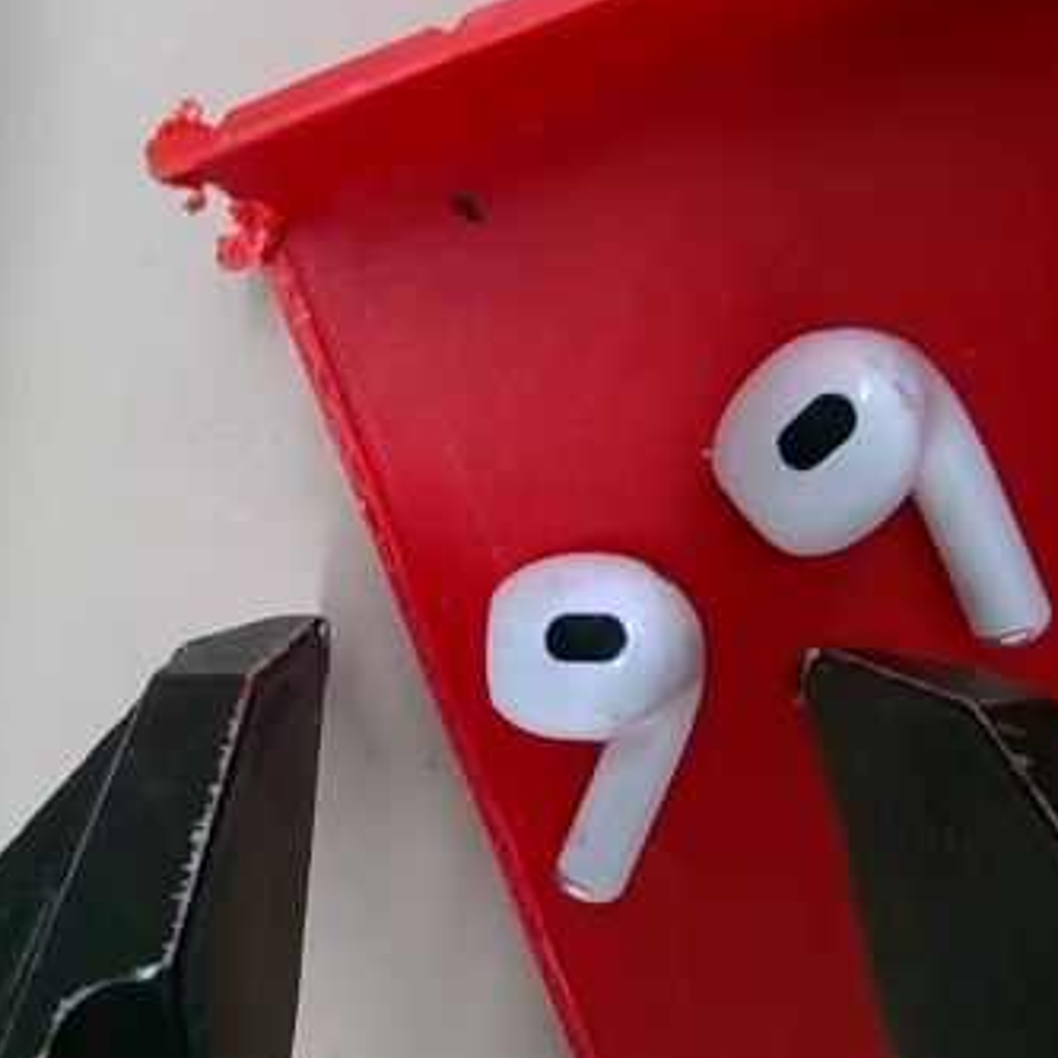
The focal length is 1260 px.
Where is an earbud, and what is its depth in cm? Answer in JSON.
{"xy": [595, 646], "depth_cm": 10.2}
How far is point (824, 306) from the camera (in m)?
0.103
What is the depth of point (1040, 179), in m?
0.100
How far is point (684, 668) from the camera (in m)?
0.104
